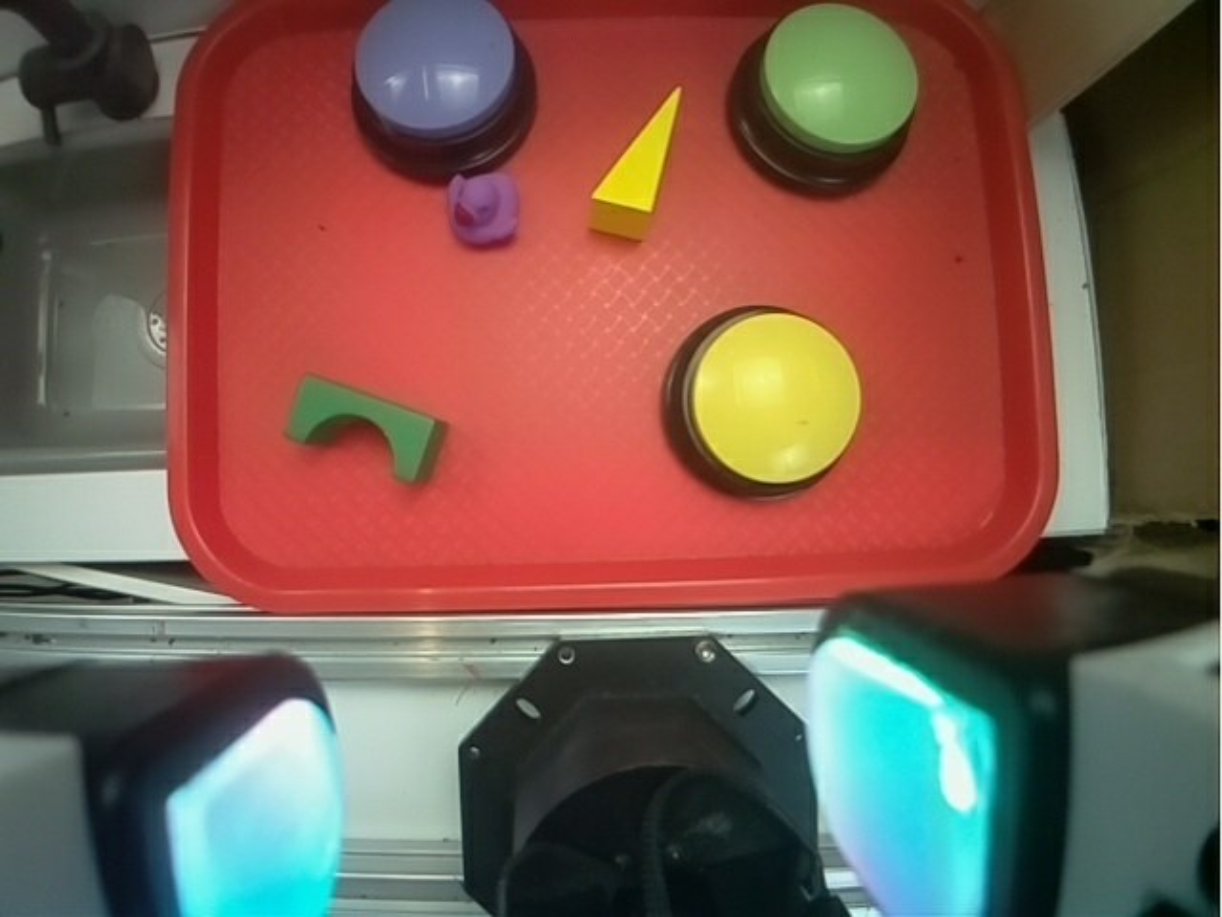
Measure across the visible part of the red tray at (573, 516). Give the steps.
Real span ~ 40.5 cm
Opposite edges: (168, 306), (1045, 306)
Span in the image = 1045 - 168 = 877 px
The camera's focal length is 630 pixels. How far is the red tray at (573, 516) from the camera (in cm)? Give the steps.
Depth = focal length * real span / span in the image = 630 * 40.5 / 877 = 29.1 cm
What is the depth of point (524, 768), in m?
0.25
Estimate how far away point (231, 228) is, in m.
0.29
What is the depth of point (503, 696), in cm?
27.1
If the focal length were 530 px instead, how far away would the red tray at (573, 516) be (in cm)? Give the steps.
Depth = focal length * real span / span in the image = 530 * 40.5 / 877 = 24.5 cm
